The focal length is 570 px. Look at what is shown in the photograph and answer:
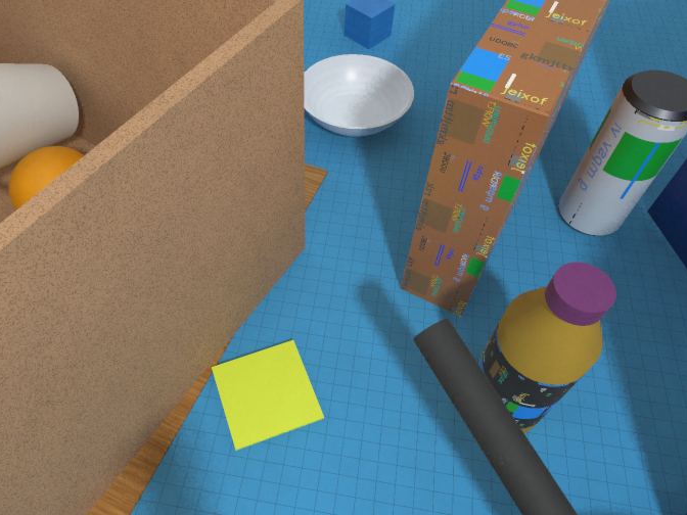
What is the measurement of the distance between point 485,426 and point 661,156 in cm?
26.3

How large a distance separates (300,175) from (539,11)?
17.8cm

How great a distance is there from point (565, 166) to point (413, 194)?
0.15 metres

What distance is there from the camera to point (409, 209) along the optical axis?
50.8 centimetres

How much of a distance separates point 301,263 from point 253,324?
0.07 meters

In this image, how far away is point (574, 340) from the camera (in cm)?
30.0

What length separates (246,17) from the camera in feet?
1.03

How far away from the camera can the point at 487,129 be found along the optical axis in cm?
30.8

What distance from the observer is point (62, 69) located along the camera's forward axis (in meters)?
0.46

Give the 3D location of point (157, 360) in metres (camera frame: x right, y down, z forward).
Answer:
(-0.112, 0.062, 0.336)

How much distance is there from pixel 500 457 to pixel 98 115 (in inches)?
16.54

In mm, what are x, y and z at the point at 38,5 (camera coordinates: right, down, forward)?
(-231, -191, 414)

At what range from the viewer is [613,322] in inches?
17.77

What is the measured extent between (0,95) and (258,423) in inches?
11.66

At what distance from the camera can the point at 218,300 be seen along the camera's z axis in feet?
1.22

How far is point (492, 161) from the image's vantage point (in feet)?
1.06

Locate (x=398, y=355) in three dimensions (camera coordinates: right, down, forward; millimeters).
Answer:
(40, 73, 425)

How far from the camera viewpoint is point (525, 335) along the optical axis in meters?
0.31
